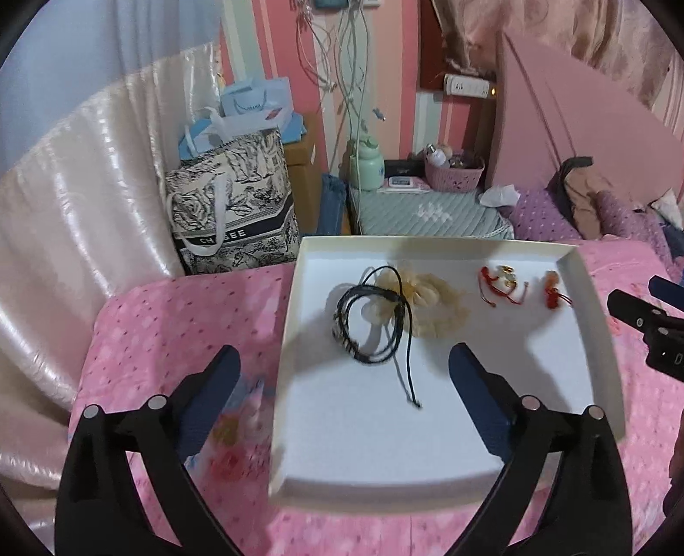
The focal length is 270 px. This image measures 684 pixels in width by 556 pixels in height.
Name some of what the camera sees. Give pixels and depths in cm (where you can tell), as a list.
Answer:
- cream beaded bracelet [434, 301]
- black cord bracelet [369, 319]
- white shallow tray [430, 475]: 15.9 cm

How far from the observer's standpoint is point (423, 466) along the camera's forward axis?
0.165 m

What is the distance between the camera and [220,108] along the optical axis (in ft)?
1.979

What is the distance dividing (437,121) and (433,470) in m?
0.895

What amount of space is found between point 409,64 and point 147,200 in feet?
2.410

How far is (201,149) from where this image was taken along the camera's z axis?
1.661 feet

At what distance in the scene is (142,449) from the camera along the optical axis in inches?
1.72

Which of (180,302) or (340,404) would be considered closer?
(340,404)

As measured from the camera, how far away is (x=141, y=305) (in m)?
0.263

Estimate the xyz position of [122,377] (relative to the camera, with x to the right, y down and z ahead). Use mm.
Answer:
(-239, 109, 205)

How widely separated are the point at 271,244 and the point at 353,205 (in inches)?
14.35

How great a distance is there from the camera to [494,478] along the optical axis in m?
0.148

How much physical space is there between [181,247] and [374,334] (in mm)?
432

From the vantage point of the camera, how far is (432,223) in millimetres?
722

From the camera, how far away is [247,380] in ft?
0.651

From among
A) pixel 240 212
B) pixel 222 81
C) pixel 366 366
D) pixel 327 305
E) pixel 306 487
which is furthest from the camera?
pixel 222 81

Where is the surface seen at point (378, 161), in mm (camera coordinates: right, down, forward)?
(109, -352, 753)

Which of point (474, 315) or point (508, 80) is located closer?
point (474, 315)
